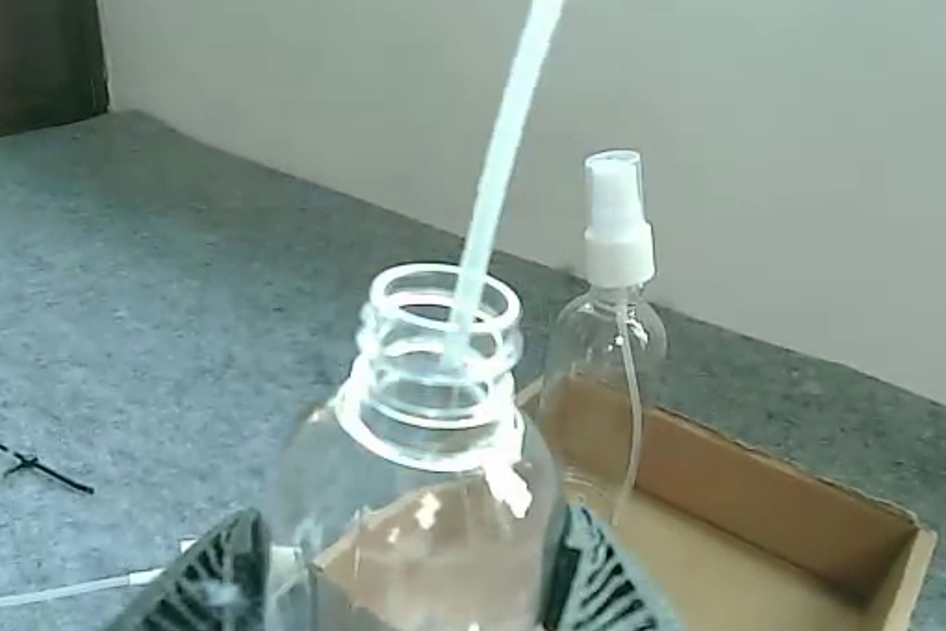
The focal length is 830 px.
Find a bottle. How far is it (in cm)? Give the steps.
Pixel: (416, 503)
Endpoints: (270, 534), (544, 553)
Size in the image = sqrt((544 - 270)**2 + (553 - 534)**2) = 275 px
Physical size ~ 3.7 cm
Depth = focal length * physical size / size in the image = 830 * 3.7 / 275 = 11.2 cm
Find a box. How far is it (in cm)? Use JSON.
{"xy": [791, 574], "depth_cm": 32.2}
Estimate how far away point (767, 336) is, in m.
0.473
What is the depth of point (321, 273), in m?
0.508
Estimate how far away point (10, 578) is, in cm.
29.7
